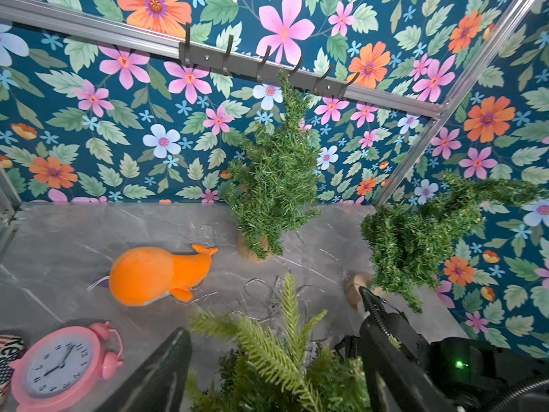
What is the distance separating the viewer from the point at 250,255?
0.615m

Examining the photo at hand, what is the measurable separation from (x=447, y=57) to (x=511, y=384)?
2.408 feet

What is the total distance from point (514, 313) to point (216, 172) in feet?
3.019

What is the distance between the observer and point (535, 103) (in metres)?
0.563

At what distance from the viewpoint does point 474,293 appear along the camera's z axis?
0.703 metres

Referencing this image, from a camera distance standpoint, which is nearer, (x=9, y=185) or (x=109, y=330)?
(x=109, y=330)

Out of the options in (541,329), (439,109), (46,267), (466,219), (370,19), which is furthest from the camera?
(439,109)

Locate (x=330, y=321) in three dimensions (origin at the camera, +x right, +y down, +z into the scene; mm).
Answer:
(141, 271, 571)

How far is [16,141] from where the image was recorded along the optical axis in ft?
1.651

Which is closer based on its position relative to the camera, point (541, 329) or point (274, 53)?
point (274, 53)

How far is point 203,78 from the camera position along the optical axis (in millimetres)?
522

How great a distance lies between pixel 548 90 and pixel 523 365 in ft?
2.078

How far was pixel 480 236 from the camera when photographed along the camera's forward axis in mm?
684

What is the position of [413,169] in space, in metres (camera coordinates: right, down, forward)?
(0.539, -0.131, 0.876)

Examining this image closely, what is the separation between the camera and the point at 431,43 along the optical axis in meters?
0.602

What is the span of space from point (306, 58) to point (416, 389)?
614 mm

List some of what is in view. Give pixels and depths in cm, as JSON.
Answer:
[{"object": "orange whale toy", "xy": [158, 274], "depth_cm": 45.6}, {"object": "pink alarm clock", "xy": [62, 364], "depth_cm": 37.1}]

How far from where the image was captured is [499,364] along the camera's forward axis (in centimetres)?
27.5
